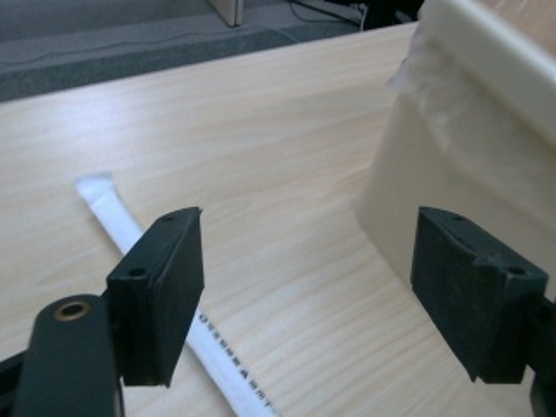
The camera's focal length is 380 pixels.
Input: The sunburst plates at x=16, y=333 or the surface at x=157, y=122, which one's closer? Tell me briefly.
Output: This photo doesn't show any sunburst plates.
Input: The surface at x=436, y=339 or the surface at x=179, y=336: which one is nearer the camera? Tell me briefly.
Output: The surface at x=179, y=336 is the nearer one.
Input: From this vantage point, how far off is the surface at x=348, y=153? Tell me briefly.
Output: I'd say 308mm.
Input: At which pixel can you see the bin wall, and how far away, in mm?
Output: x=476, y=174, 154mm
